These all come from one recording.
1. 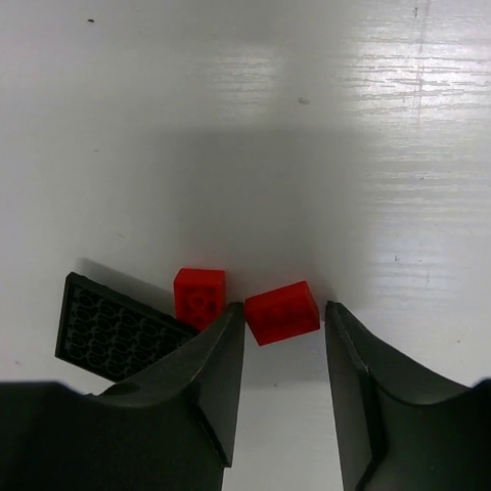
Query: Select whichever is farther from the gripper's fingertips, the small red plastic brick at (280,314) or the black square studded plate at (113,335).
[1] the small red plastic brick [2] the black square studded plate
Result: 2
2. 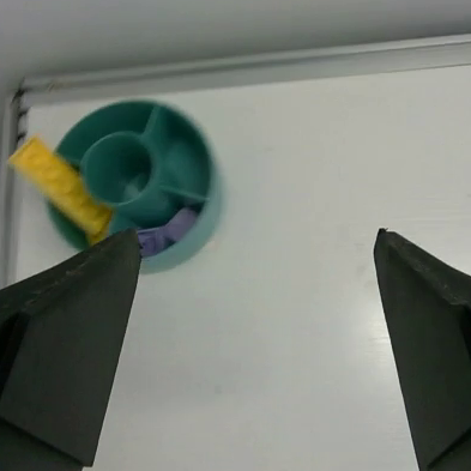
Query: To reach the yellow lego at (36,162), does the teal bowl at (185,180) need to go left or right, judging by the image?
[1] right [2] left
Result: 2
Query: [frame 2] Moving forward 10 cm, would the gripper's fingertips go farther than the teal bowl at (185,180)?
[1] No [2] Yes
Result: 1
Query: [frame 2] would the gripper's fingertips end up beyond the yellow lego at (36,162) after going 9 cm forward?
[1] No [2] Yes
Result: 1
